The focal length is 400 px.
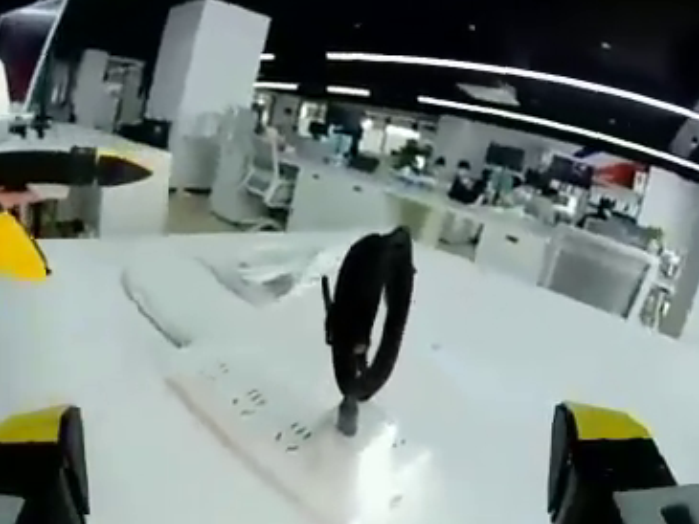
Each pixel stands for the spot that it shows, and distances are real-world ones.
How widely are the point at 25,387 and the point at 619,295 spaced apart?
5.434ft

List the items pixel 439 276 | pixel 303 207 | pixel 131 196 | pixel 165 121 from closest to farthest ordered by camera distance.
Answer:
1. pixel 439 276
2. pixel 131 196
3. pixel 303 207
4. pixel 165 121

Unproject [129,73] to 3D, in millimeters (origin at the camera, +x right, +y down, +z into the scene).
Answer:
(-2860, -2458, 4322)

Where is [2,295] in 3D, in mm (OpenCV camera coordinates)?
(-383, 45, 329)

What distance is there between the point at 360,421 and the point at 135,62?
5647mm

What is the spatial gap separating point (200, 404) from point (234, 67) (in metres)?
4.875

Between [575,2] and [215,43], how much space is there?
385.5 cm

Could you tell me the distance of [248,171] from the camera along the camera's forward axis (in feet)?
12.078

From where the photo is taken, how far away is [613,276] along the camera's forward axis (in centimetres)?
128.7

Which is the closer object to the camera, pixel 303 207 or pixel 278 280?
pixel 278 280

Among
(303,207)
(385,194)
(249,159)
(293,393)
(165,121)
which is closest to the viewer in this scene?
(293,393)

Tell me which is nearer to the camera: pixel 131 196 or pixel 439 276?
pixel 439 276

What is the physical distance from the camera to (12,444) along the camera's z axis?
64 millimetres

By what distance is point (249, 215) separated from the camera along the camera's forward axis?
3.742 m

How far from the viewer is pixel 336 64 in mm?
4917

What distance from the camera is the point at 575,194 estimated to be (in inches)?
170.66

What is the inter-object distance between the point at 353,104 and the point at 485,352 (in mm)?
5079

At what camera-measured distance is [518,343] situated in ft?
1.860

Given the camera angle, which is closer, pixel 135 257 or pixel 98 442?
pixel 98 442

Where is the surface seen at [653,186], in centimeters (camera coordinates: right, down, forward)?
(384.3, -86.2, 396.0)

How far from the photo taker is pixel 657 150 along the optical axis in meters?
3.998

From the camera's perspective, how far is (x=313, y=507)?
220 mm

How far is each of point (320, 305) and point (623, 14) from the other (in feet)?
11.380
